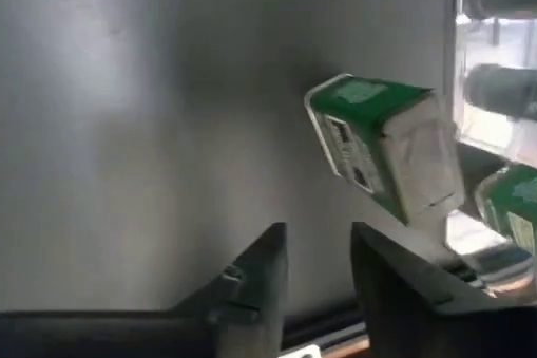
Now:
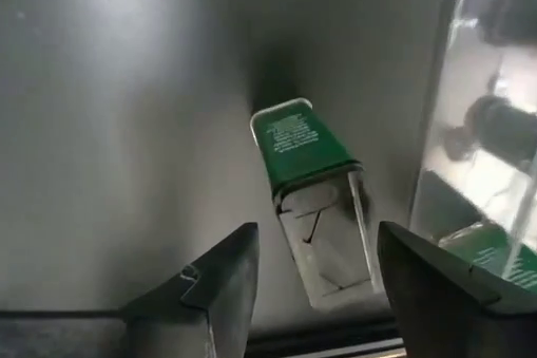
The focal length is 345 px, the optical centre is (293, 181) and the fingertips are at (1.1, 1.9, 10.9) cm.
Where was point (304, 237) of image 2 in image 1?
[401, 156]
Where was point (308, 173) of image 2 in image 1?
[397, 104]
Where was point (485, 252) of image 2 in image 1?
[521, 186]
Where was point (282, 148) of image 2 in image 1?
[358, 100]
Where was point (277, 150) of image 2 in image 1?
[355, 102]
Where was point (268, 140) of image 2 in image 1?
[339, 101]
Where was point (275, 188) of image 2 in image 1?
[373, 122]
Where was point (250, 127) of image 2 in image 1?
[304, 105]
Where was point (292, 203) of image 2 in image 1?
[389, 129]
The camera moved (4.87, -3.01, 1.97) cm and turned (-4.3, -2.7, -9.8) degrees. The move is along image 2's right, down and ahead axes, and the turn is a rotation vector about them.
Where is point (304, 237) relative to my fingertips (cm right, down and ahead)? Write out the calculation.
Same point in image 1: (401, 156)
Lens distortion: small
With the camera's turn undone = (401, 156) rotated by (4.3, 2.7, 9.8) degrees = (425, 150)
Disparity in x = 425 - 304 = 121 px
Pixels from centre = 425 - 293 = 132 px
Depth = (focal length * move right - pixels from centre * move ahead) / disparity = (345 * 4.87 - 132 * 1.97) / 121 = (1680.15 - 260.04) / 121 = 1420.11 / 121 = 11.7 cm
Right of the camera = (x - centre x) * depth / focal length = (304 - 293) * 11.7 / 345 = 0.4 cm
Down from the camera = (y - centre y) * depth / focal length = (237 - 181) * 11.7 / 345 = 1.9 cm
From the fingertips = (right, down, depth) - fingertips = (0.4, 1.9, 11.7) - (1.1, 1.9, 10.9) = (-0.7, 0.0, 0.8) cm
Would closing now pinch that exact spot? maybe
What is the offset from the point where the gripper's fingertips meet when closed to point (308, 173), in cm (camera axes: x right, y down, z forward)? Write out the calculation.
Same point in image 1: (397, 104)
Lens distortion: small
With the camera's turn undone = (397, 104) rotated by (4.3, 2.7, 9.8) degrees = (431, 96)
Disparity in x = 431 - 308 = 123 px
Pixels from centre = 431 - 293 = 138 px
Depth = (focal length * move right - pixels from centre * move ahead) / disparity = (345 * 4.87 - 138 * 1.97) / 123 = (1680.15 - 271.86) / 123 = 1408.29 / 123 = 11.4 cm
Right of the camera = (x - centre x) * depth / focal length = (308 - 293) * 11.4 / 345 = 0.5 cm
Down from the camera = (y - centre y) * depth / focal length = (173 - 181) * 11.4 / 345 = -0.3 cm
From the fingertips = (right, down, depth) - fingertips = (0.5, -0.3, 11.4) - (1.1, 1.9, 10.9) = (-0.6, -2.2, 0.5) cm
Would closing now pinch that exact spot? maybe
